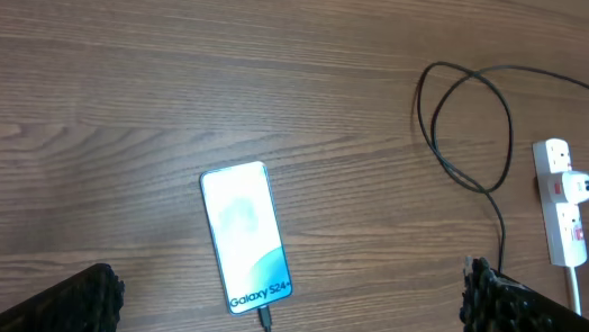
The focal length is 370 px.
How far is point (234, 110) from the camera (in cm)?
43.5
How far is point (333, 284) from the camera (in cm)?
44.9
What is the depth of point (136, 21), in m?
0.41
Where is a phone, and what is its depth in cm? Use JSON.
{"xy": [235, 186], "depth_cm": 41.2}
